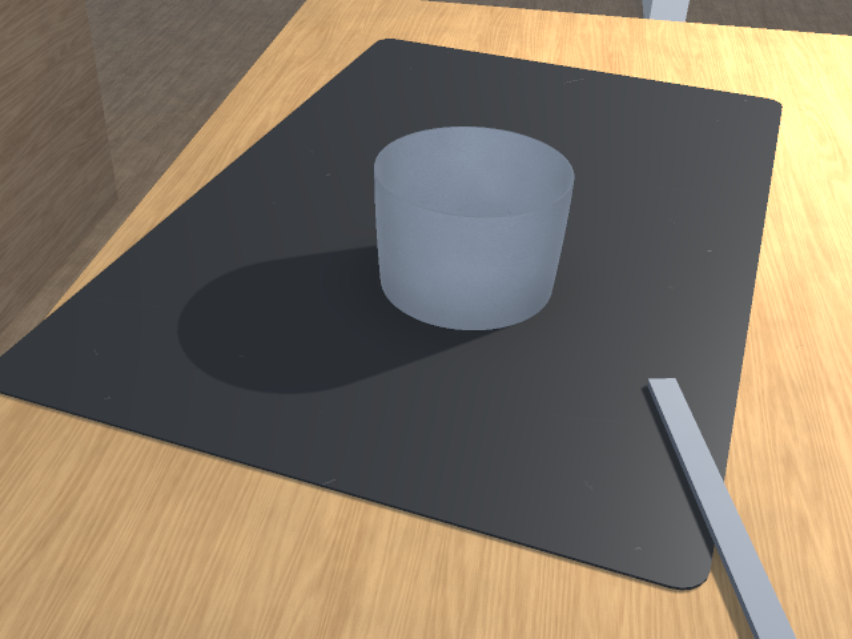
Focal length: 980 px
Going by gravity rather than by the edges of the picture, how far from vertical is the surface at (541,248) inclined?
3°
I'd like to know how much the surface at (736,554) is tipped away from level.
0°
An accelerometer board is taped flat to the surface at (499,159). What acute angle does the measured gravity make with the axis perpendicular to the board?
88°
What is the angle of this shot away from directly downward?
55°
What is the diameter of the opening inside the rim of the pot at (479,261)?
0.111 m
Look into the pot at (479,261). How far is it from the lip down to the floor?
0.073 m
